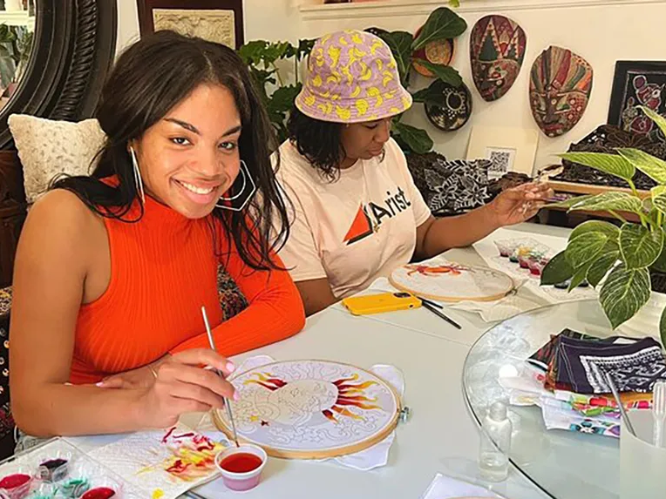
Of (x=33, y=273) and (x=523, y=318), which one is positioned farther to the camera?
(x=523, y=318)

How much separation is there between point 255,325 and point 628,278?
0.63 m

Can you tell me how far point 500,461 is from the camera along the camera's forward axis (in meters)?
0.88

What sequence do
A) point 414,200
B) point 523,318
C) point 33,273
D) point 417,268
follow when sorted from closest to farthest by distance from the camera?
1. point 33,273
2. point 523,318
3. point 417,268
4. point 414,200

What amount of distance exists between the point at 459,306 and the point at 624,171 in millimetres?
432

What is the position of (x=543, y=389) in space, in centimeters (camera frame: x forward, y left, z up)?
(101, -32, -21)

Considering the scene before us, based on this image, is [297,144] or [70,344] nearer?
[70,344]

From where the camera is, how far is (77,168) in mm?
2350

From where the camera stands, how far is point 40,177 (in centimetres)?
233

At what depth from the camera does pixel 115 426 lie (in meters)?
0.91

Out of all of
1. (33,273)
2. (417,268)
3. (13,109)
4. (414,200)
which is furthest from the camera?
(13,109)

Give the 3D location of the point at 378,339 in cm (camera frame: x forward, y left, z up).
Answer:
(126, -9, -17)

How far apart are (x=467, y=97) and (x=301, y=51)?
31.4 inches

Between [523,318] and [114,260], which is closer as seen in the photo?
[114,260]

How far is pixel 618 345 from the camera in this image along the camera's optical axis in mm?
1082

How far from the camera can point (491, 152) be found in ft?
9.91

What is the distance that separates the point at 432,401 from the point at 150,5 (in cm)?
234

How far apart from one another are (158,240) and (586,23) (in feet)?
7.30

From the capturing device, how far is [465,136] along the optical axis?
314 cm

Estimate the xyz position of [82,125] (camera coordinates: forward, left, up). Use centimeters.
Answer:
(241, 92, 45)

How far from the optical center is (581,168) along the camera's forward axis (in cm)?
253

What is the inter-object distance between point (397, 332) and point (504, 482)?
46 cm

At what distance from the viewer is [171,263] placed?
3.92 feet
